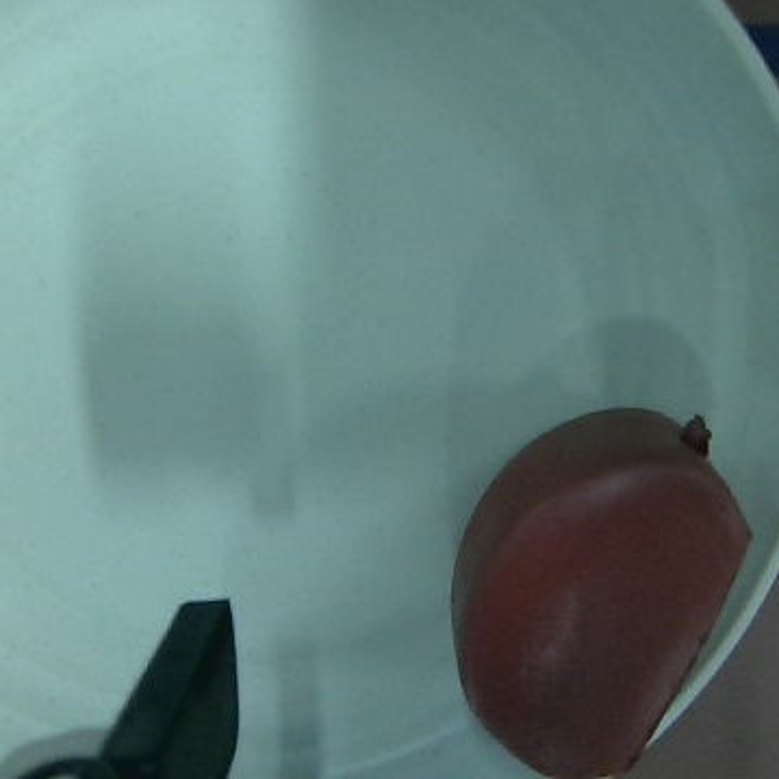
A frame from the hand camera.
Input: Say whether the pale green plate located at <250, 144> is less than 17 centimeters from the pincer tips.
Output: Yes.
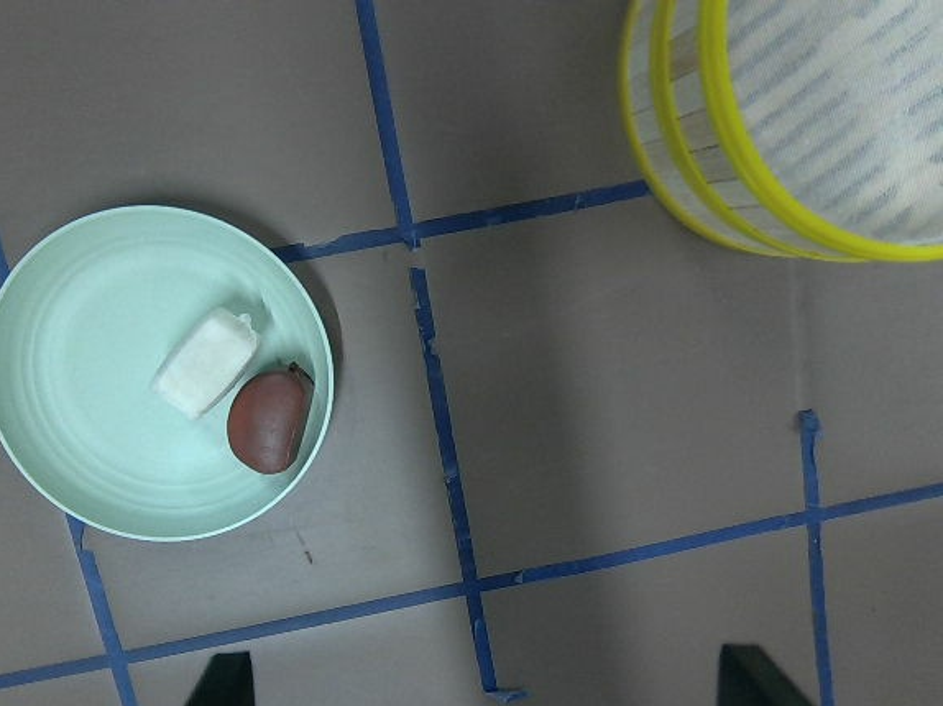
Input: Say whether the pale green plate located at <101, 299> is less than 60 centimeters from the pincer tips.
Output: Yes.
